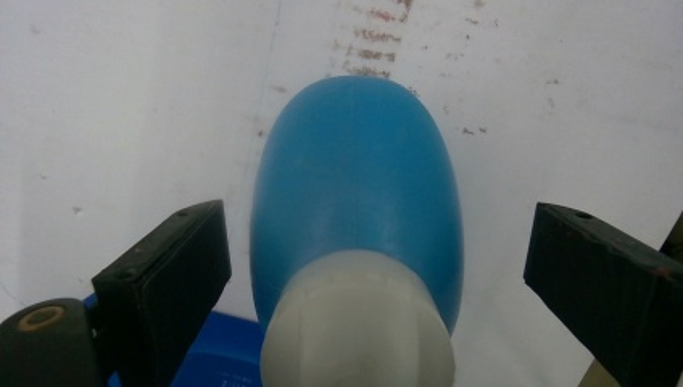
> Estimate depth: the bottle located at column 360, row 186. (Unit: millimeters) Number only.
73
> Ranking the point at column 588, row 108 and the point at column 630, row 312 by distance from the camera, which comes out farther?
point at column 588, row 108
> Report the depth value at the point at column 126, row 271. (Unit: millimeters) Number only.
63
> What's the camera's distance to the point at column 588, row 328? (Unit: millimeters) Number only.
77
> How far is the point at column 36, row 54 from me, looking through this camera? (Unit: millimeters) Number only.
228
> Between the point at column 36, row 54 and the bottle located at column 360, row 186, how far is it? (Unit: millimeters) Number only.
273
> What's the spatial distance between the point at column 153, row 115 and the point at column 588, row 328? (Unit: millimeters) Number only.
256
> Estimate the distance from the camera to the point at column 153, row 115. (Unit: millimeters) Number only.
236
